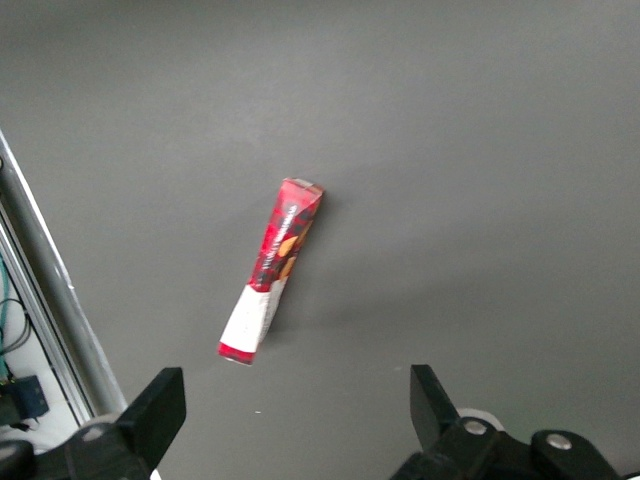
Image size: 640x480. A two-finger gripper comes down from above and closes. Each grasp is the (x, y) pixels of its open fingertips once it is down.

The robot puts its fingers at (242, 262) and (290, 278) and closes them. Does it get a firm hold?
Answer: Yes

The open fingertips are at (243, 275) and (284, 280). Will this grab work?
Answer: Yes

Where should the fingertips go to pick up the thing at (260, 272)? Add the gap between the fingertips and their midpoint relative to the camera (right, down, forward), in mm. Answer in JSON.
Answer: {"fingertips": [[247, 263], [286, 279]], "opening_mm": 48, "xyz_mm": [-64, 30, 443]}

